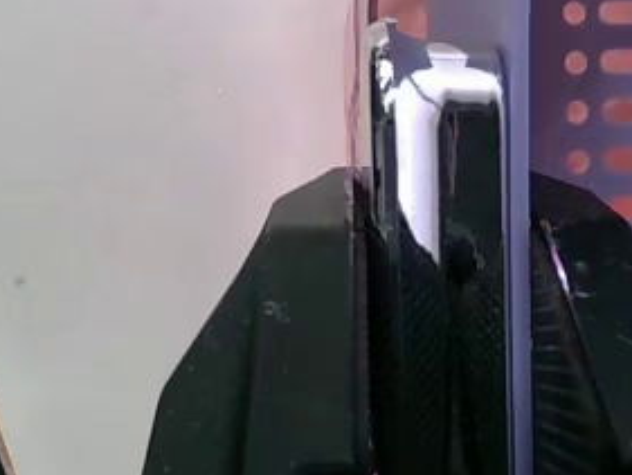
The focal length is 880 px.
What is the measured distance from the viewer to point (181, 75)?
20.1 cm

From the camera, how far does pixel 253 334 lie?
0.070 meters

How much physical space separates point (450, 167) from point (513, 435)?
0.071 feet

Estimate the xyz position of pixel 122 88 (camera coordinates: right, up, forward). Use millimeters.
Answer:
(-44, 34, 201)

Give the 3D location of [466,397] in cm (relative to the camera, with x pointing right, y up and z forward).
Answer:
(1.2, -1.3, 7.3)

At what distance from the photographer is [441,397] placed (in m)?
0.074

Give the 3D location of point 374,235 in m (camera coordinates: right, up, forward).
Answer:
(0.005, 0.000, 0.076)

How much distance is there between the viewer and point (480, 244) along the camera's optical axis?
71 millimetres

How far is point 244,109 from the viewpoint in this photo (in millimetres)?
202

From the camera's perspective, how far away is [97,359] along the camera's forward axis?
210mm

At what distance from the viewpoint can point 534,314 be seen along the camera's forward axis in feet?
0.238

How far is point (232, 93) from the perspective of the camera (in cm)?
20.2

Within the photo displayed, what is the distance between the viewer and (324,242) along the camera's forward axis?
0.076 metres

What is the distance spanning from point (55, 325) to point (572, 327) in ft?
0.532

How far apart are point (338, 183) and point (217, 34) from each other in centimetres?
12.6
